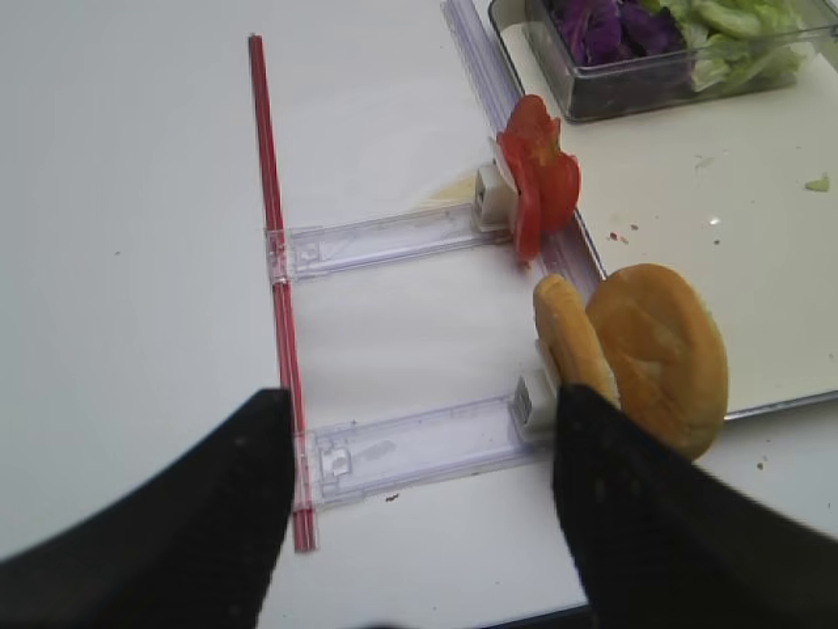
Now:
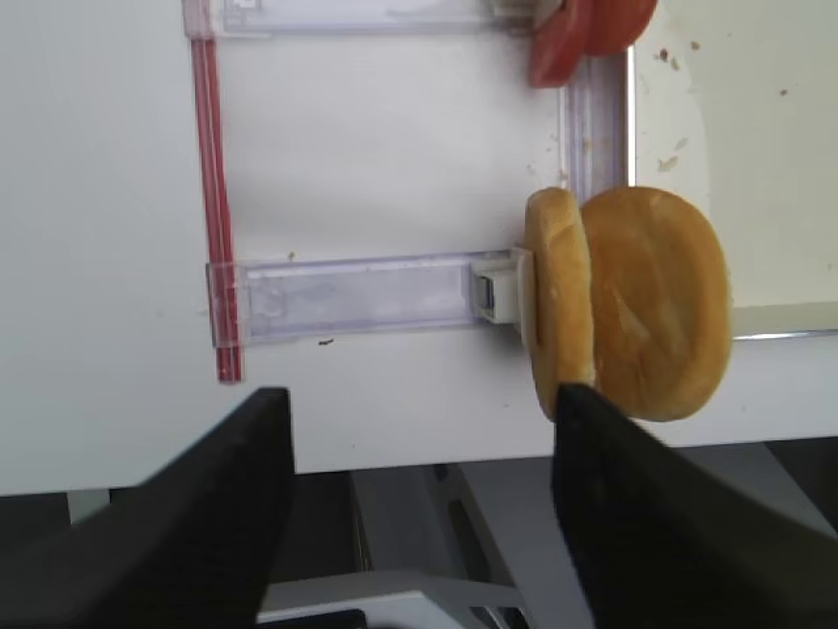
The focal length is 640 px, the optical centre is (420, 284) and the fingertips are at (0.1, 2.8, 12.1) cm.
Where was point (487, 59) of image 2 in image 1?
[485, 262]
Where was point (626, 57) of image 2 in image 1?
[575, 218]
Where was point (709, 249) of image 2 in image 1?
[670, 274]
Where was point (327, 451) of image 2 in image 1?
[411, 615]
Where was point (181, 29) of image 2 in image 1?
[266, 282]
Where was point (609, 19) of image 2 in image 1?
[553, 195]
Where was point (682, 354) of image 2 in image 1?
[683, 351]
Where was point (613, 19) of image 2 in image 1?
[555, 195]
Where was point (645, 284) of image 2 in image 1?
[639, 328]
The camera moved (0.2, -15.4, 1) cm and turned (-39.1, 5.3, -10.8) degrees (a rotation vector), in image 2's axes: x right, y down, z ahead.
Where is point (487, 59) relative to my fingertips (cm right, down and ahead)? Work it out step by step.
Match in image 1: (485, 262)
Lens distortion: small
Corrected for the turn = (485, 262) rotated by (39.1, -5.3, 10.8) degrees = (489, -255)
Parallax in y = -255 - 59 = -314 px
Pixels from centre = -255 - 284 = -539 px
Depth = (focal length · move down - pixels from centre · move ahead) / parallax = (640 · (-15.4) - (-539) · 1) / (-314) = (-9856 - (-539)) / (-314) = -9317 / (-314) = 29.7 cm
Right of the camera = (x - centre x) · depth / focal length = (487 - 420) · 29.7 / 640 = 3.1 cm
Down from the camera = (y - centre y) · depth / focal length = (59 - 284) · 29.7 / 640 = -10.4 cm
Offset = (right, down, depth) - fingertips = (3.1, -10.4, 29.7) - (0.1, 2.8, 12.1) = (3.0, -13.2, 17.6) cm
Between the fingers? no
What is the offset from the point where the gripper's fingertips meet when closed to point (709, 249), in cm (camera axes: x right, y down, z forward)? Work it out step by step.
Match in image 1: (670, 274)
Lens distortion: small
Corrected for the turn = (670, 274) rotated by (39.1, -5.3, 10.8) degrees = (703, -177)
Parallax in y = -177 - 249 = -426 px
Pixels from centre = -177 - 284 = -461 px
Depth = (focal length · move down - pixels from centre · move ahead) / parallax = (640 · (-15.4) - (-461) · 1) / (-426) = (-9856 - (-461)) / (-426) = -9395 / (-426) = 22.1 cm
Right of the camera = (x - centre x) · depth / focal length = (709 - 420) · 22.1 / 640 = 10.0 cm
Down from the camera = (y - centre y) · depth / focal length = (249 - 284) · 22.1 / 640 = -1.2 cm
Offset = (right, down, depth) - fingertips = (10.0, -1.2, 22.1) - (0.1, 2.8, 12.1) = (9.9, -4.0, 10.0) cm
Between the fingers? no
